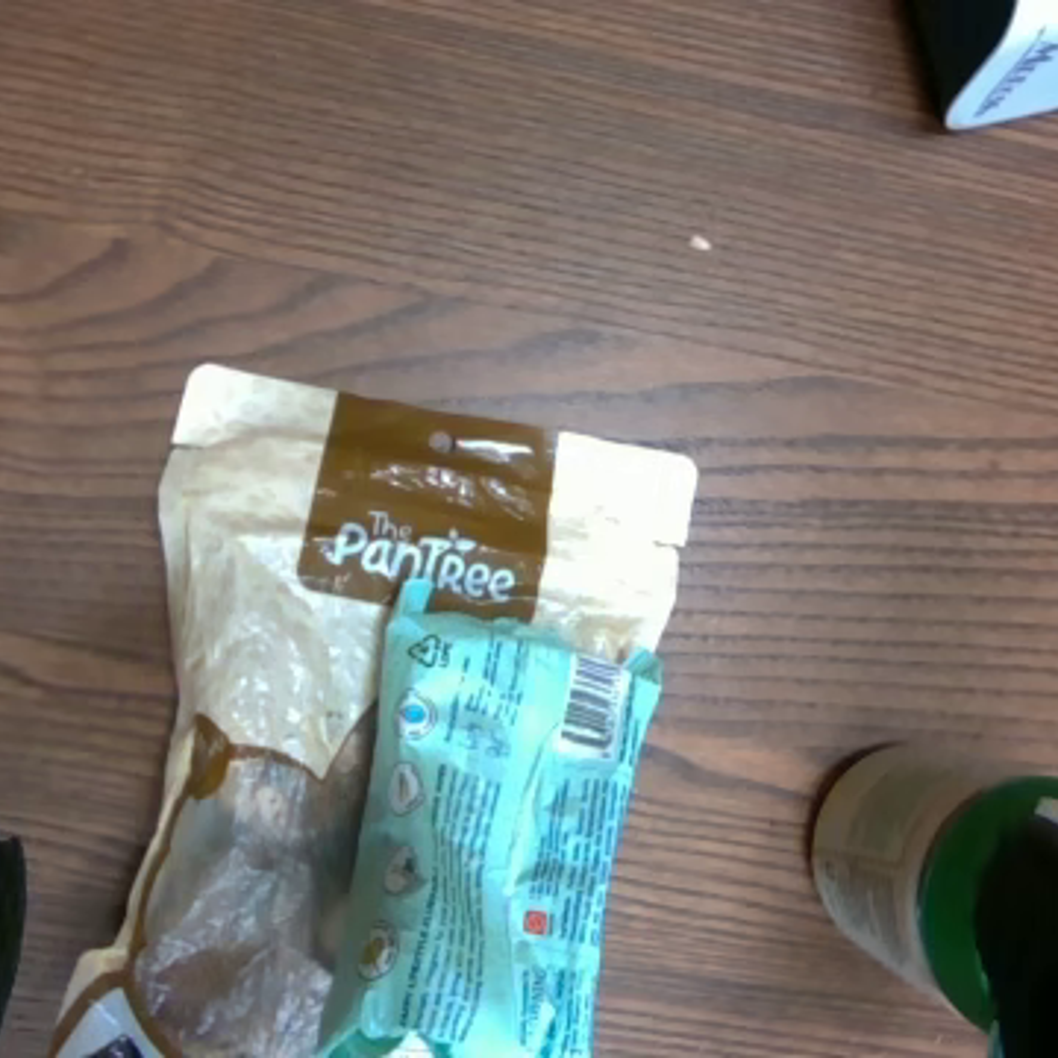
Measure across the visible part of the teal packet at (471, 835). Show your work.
Actual size ≈ 6.5 cm
Endpoints: (364, 818), (614, 859)
Apparent size = √((614 − 364)² + (859 − 818)²) = 253 px
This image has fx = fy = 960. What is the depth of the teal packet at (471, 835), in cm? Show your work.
Depth = focal length × actual size ÷ apparent size = 960 × 6.5 ÷ 253 = 24.7 cm
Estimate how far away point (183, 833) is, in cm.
25.5
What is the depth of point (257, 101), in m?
0.297
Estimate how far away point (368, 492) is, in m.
0.275
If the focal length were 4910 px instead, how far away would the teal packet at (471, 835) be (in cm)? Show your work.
Depth = focal length × actual size ÷ apparent size = 4910 × 6.5 ÷ 253 = 126.1 cm
